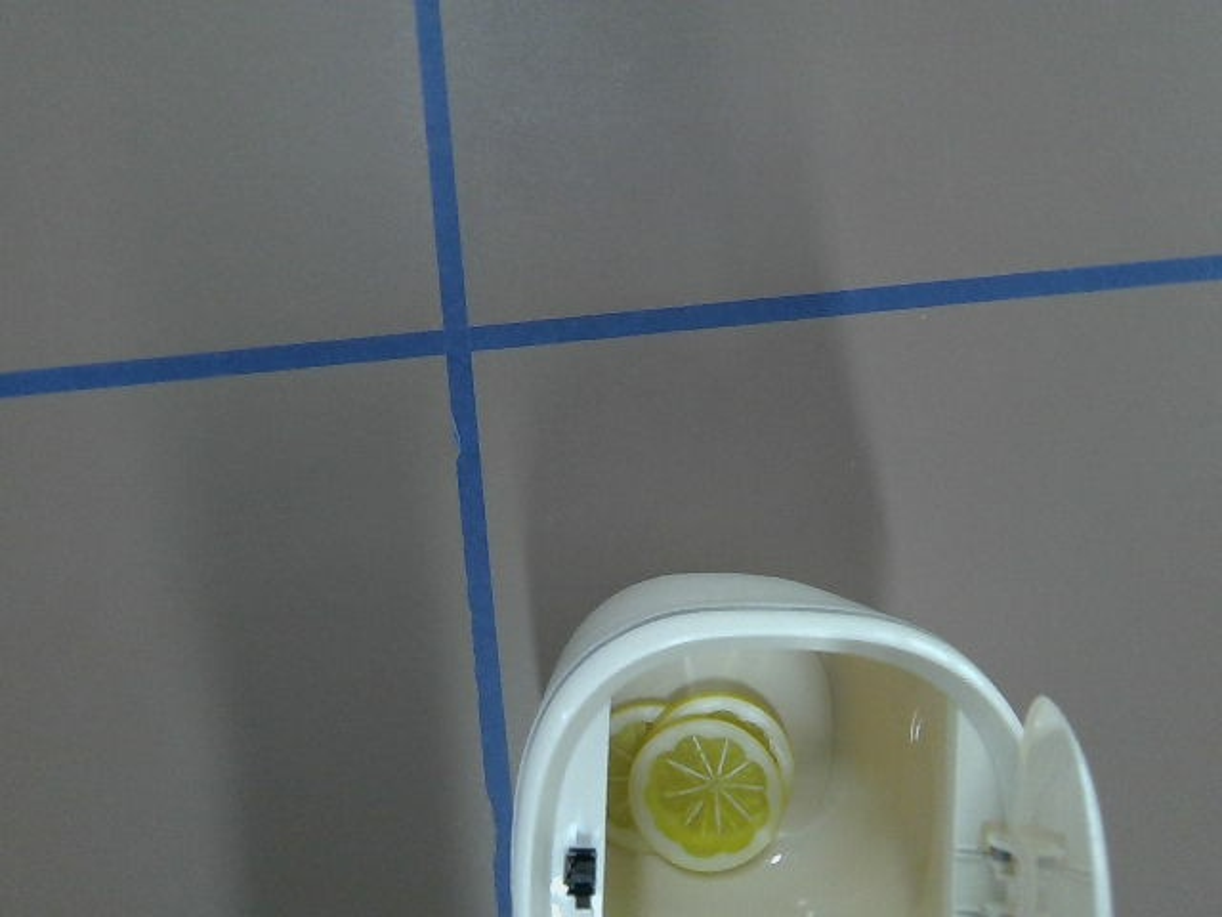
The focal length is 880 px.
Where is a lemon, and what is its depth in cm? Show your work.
Position in the image: (707, 793)
Edges: (706, 717), (706, 872)
Size in pixels = 872 - 717 = 155 px
True size ~ 5.7 cm
Distance from the camera = focal length * true size / size in pixels = 880 * 5.7 / 155 = 32.4 cm
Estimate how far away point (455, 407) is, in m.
0.35
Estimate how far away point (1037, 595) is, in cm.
35.8
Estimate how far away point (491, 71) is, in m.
0.35
